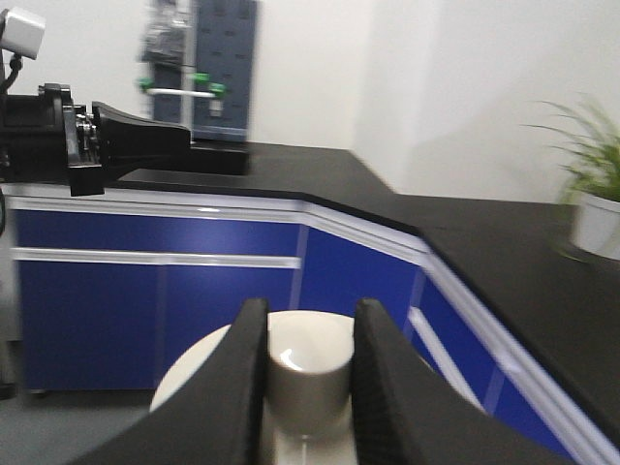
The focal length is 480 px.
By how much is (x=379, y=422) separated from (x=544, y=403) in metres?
0.737

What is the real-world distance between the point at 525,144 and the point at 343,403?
4.874ft

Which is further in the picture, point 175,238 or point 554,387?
point 175,238

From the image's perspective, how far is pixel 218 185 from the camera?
131.1 centimetres

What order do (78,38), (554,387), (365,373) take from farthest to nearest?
(78,38), (554,387), (365,373)

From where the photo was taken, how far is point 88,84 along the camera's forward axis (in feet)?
6.133

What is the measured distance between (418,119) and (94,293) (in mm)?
1048

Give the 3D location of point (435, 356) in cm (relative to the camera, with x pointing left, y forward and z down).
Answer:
(-27.8, 105.6, 30.8)

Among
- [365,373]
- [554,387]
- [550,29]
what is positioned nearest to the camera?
[365,373]

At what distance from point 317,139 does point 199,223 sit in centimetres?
85.0

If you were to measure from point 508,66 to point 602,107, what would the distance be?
33.7 cm

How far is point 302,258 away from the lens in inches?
55.16

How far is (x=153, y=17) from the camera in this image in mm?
1773

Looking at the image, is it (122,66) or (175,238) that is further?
(122,66)

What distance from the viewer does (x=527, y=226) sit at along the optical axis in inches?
49.17

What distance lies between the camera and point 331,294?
4.446 ft

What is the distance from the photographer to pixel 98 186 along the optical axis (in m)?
0.321

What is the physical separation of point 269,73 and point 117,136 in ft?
5.396

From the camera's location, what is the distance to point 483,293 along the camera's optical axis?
2.855ft

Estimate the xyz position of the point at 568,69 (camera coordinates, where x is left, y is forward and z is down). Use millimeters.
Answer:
(-733, 1362, -419)

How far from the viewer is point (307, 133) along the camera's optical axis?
6.651ft

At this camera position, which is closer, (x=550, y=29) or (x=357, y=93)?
(x=550, y=29)

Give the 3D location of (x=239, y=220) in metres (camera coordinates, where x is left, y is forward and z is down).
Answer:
(0.195, 1.354, 0.009)
